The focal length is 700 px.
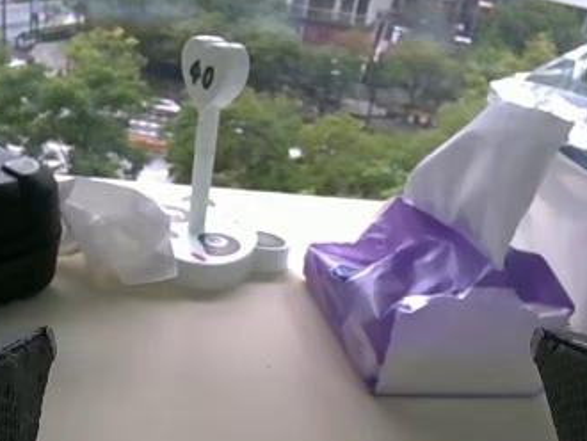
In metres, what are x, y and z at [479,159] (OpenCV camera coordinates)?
(0.096, -0.031, 0.381)

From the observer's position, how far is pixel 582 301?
0.433 meters

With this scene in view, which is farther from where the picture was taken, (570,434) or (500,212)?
(500,212)

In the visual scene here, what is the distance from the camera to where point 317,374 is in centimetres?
40.0

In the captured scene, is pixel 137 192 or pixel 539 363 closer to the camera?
pixel 539 363

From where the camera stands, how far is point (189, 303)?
17.54 inches

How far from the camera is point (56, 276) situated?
0.445 m

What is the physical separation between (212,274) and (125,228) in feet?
0.246

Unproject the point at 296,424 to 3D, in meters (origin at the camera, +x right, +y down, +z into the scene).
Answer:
(0.001, 0.106, 0.356)

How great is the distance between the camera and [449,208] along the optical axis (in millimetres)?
392

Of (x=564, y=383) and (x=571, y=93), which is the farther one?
(x=571, y=93)

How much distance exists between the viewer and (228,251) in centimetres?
47.1

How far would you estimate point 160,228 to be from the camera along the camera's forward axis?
0.404 meters

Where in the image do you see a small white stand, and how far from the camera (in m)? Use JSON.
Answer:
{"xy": [212, 136], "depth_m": 0.438}

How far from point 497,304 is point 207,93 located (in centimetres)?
20.4

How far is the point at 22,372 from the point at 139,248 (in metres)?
0.324

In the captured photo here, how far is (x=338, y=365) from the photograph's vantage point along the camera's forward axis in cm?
41.4
